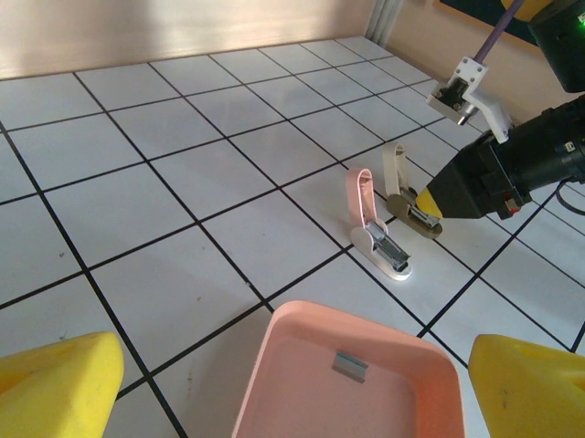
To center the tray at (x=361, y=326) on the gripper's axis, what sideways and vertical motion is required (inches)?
It's 1.8 inches right and 4.0 inches down.
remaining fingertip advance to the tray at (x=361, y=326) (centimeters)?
The tray at (x=361, y=326) is 12.1 centimeters ahead.
